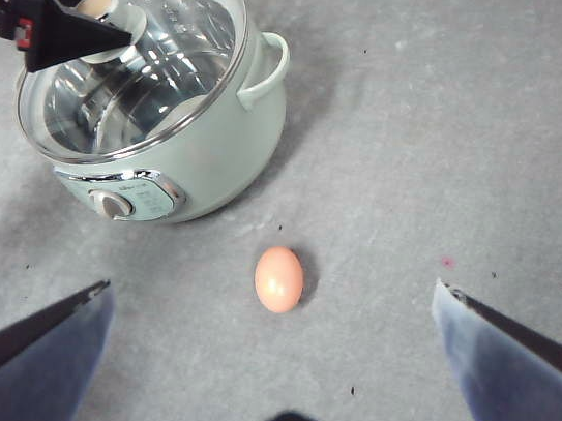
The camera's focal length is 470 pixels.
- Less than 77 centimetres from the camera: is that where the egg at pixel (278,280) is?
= Yes.
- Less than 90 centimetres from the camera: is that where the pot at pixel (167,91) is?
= Yes.
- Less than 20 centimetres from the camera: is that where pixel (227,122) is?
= No.
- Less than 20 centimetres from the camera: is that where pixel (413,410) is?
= No.
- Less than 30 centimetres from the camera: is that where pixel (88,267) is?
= No.
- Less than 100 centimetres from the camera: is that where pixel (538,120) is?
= Yes.
